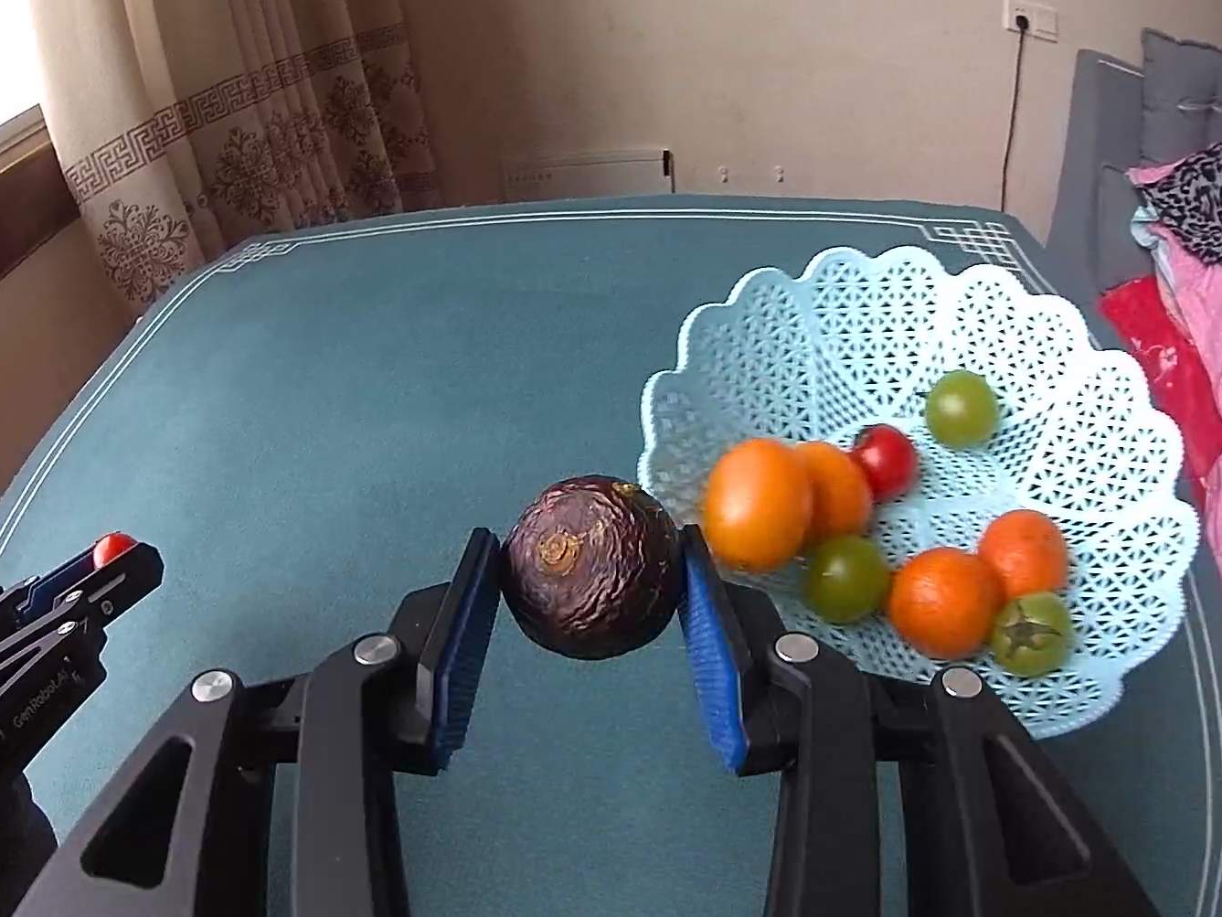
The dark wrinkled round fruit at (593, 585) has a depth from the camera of ten centimetres.
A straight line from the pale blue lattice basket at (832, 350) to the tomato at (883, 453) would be seven centimetres long.
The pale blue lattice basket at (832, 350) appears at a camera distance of twenty-four centimetres.
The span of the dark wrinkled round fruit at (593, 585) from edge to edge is three centimetres.
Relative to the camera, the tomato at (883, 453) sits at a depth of nineteen centimetres.
